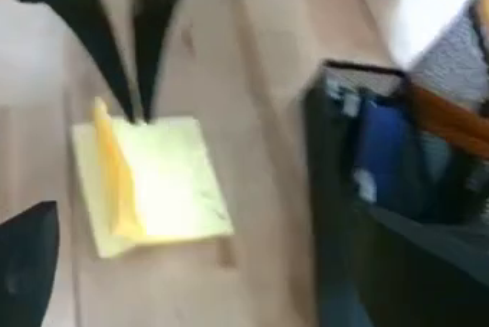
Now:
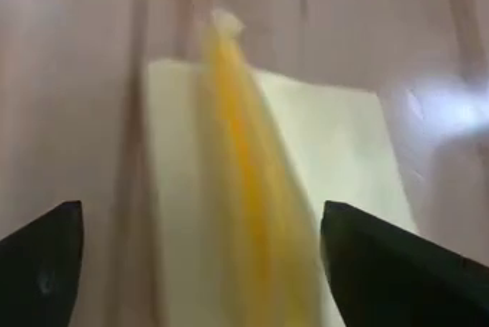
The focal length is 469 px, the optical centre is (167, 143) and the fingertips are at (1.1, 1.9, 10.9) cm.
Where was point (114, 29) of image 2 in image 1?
[55, 121]
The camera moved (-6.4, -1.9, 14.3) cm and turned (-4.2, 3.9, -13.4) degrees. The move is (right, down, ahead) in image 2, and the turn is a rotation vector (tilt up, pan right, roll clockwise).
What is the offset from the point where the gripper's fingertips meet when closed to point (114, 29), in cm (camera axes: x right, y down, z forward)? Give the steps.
In image 1: (55, 121)
Lens distortion: small
Corrected for the turn = (55, 121) rotated by (4.2, -3.9, 13.4) degrees = (32, 56)
Parallax in x = 32 − 114 = -82 px
Pixels from centre = 32 − 167 = -135 px
Depth = (focal length × move right − pixels from centre × move ahead) ÷ parallax = (469 × (-6.4) − (-135) × 14.3) ÷ (-82) = (-3001.6 − (-1930.5)) ÷ (-82) = -1071.1 ÷ (-82) = 13.1 cm
Right of the camera = (x − centre x) × depth ÷ focal length = (114 − 167) × 13.1 ÷ 469 = -1.5 cm
Down from the camera = (y − centre y) × depth ÷ focal length = (29 − 143) × 13.1 ÷ 469 = -3.2 cm
From the fingertips = (right, down, depth) − fingertips = (-1.5, -3.2, 13.1) − (1.1, 1.9, 10.9) = (-2.6, -5.1, 2.2) cm
If I closed now, would that point be between the fingertips? no
